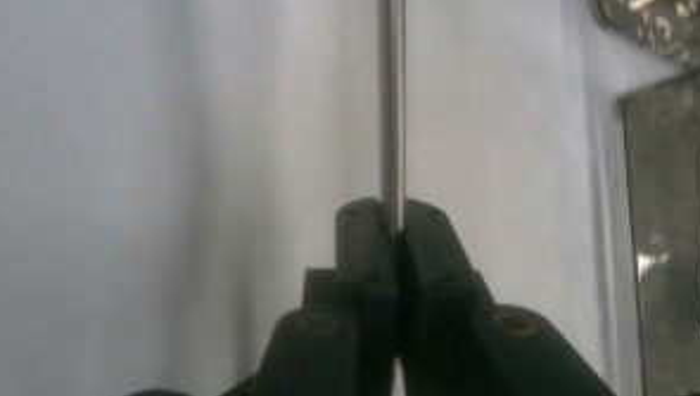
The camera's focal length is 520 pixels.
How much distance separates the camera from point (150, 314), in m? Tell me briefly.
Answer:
It's roughly 0.108 metres from the lens.
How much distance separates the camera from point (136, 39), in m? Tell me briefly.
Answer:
It's roughly 0.115 metres from the lens.
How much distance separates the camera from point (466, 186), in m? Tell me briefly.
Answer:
It's roughly 0.170 metres from the lens.
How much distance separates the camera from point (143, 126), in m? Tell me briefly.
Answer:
It's roughly 0.113 metres from the lens.
